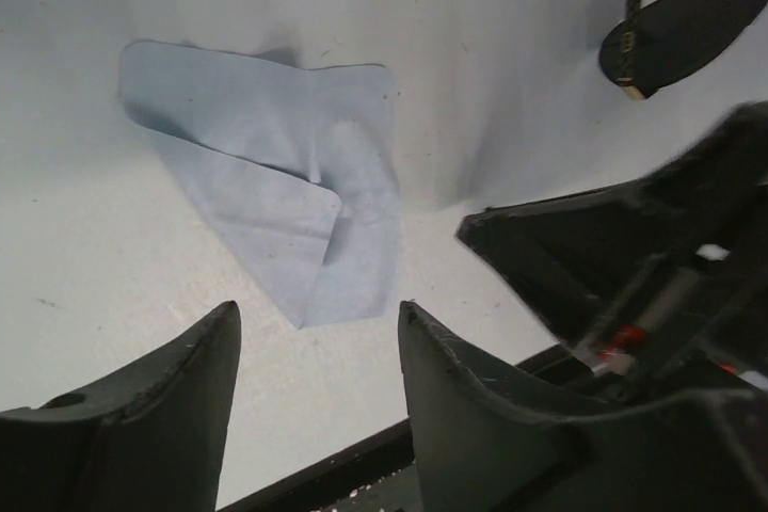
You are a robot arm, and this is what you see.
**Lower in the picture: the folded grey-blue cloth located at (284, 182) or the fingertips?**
the fingertips

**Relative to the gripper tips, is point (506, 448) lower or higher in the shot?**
lower

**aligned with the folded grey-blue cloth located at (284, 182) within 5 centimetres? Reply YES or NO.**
YES

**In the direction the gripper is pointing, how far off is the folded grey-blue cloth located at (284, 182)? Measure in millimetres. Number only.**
85

